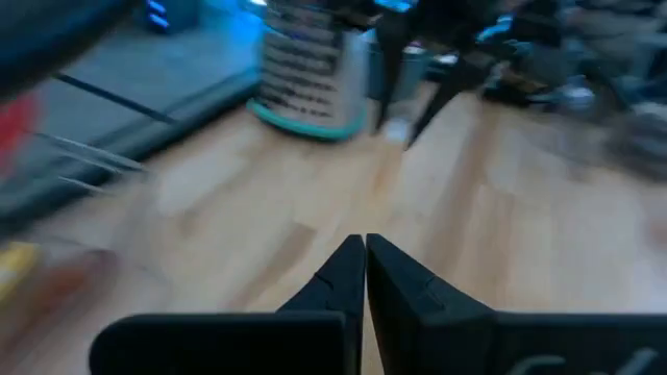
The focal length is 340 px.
<question>How far does the camera sit from the point at (217, 78) (millimetres)?</question>
<answer>2586</answer>
<question>How far is the point at (116, 105) from me, looking through this camera (millimetres)?</question>
<answer>2129</answer>
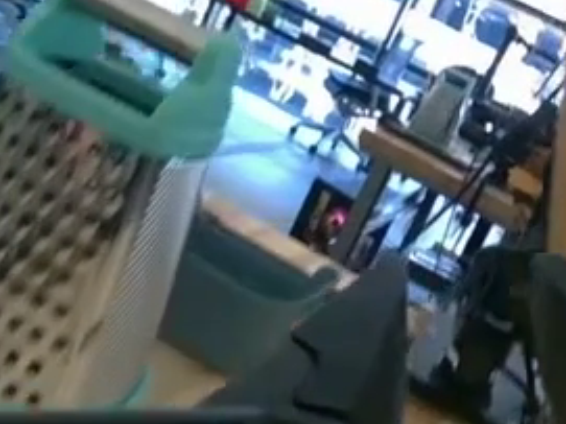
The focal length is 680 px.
<question>How far does the camera sit from the point at (374, 216) (millimetres)?</question>
<answer>2052</answer>
<question>How far is the point at (425, 7) from me, looking through this camera (millimetres)?</question>
<answer>4367</answer>
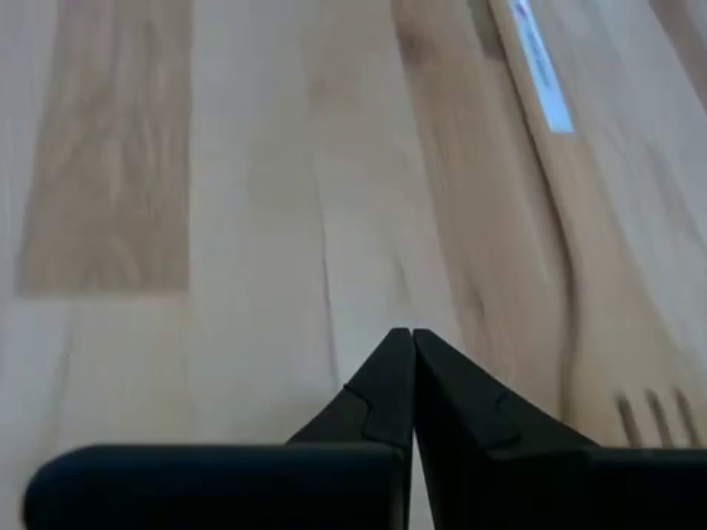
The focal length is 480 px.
<question>How far does the camera sit from the point at (525, 49) (millimetres)?</question>
<answer>232</answer>
<question>How far is the point at (170, 368) from me, looking through this camera (millimetres)?</question>
<answer>135</answer>
